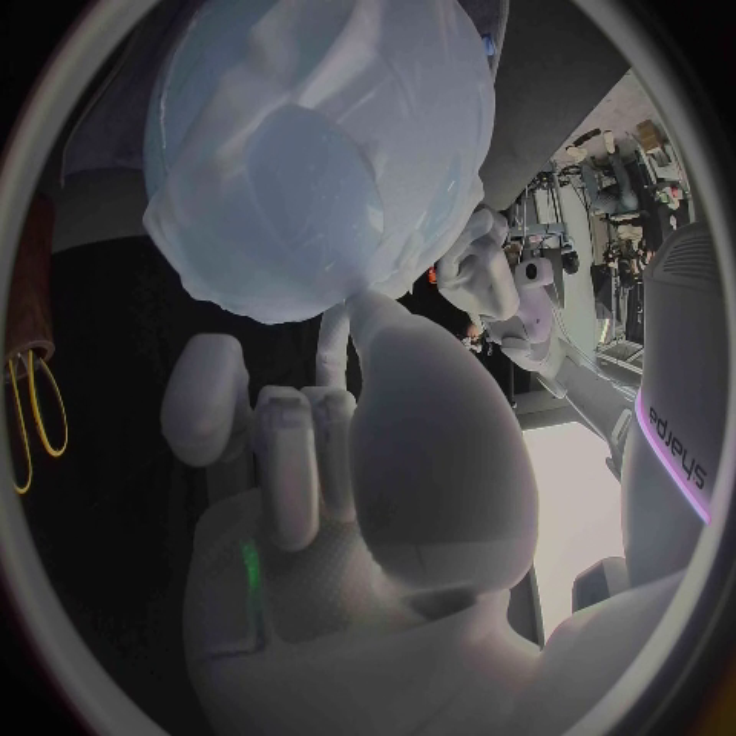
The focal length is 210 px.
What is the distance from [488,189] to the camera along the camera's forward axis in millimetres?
346

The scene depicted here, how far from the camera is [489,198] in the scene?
1.269ft

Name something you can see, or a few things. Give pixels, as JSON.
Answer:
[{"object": "mask-covered balloon", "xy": [313, 154]}]
